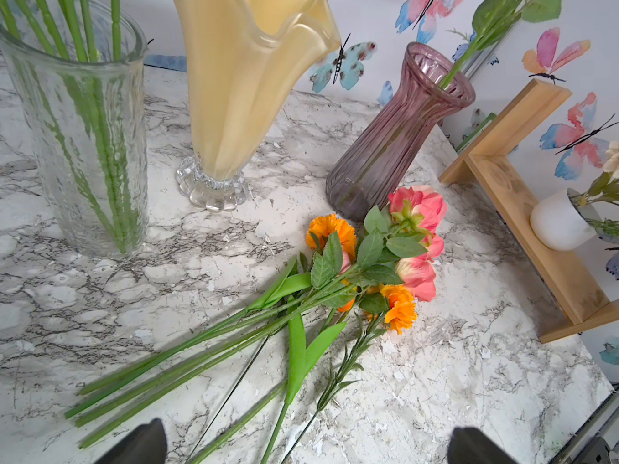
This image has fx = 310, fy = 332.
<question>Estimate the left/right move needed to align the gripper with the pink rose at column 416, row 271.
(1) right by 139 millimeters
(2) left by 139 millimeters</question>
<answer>(1) right by 139 millimeters</answer>
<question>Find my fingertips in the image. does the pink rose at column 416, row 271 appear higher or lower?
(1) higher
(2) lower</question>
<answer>(1) higher</answer>
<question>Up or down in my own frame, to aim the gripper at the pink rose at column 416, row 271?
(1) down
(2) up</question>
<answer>(1) down</answer>
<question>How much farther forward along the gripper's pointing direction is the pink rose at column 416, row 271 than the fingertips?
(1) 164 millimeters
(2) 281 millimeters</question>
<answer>(2) 281 millimeters</answer>
